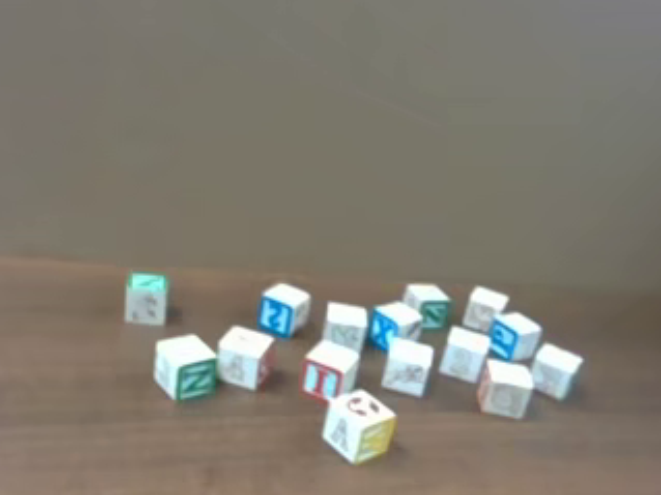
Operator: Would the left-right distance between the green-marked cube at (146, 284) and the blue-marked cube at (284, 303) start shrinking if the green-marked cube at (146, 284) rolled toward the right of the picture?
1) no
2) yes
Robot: 2) yes
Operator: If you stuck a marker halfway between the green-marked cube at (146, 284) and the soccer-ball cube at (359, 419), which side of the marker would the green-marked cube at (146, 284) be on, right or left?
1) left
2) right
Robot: 1) left
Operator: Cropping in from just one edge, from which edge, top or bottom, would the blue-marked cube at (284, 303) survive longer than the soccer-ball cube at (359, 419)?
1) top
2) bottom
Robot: 2) bottom
